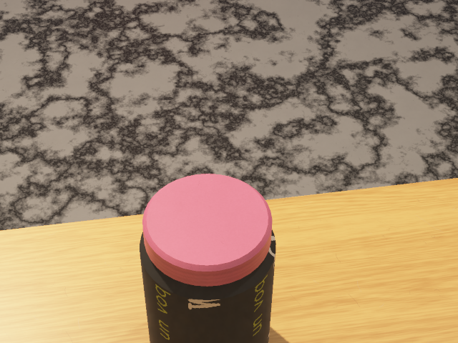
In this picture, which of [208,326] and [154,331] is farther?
[154,331]

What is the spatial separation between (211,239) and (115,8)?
1474mm

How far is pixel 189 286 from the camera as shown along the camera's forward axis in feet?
1.211

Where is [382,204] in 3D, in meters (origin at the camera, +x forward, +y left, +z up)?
(0.533, -0.103, -0.022)

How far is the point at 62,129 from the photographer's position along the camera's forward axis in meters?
1.487

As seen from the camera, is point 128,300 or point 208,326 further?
point 128,300

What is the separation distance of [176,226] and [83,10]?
1472 millimetres

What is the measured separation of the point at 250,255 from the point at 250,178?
1039 millimetres

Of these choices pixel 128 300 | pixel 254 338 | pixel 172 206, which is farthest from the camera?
pixel 128 300

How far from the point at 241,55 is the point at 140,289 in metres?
1.213

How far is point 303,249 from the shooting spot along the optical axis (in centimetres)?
50.5

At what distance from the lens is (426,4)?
5.870 ft

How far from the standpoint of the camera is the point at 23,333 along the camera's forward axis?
0.459 m

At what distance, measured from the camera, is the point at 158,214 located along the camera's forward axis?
379mm

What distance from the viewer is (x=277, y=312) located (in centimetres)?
47.1

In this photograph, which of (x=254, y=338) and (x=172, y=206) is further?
(x=254, y=338)

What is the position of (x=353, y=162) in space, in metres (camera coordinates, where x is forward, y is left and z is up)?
(1.431, -0.224, 0.016)

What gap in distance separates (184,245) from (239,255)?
2.6cm

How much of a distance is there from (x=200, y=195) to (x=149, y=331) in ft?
0.289

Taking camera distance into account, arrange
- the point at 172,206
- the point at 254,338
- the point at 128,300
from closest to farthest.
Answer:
the point at 172,206, the point at 254,338, the point at 128,300

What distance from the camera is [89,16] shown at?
1.747 metres

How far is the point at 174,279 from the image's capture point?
36.8cm

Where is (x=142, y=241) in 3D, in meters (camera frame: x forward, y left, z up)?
(0.391, 0.042, -0.034)
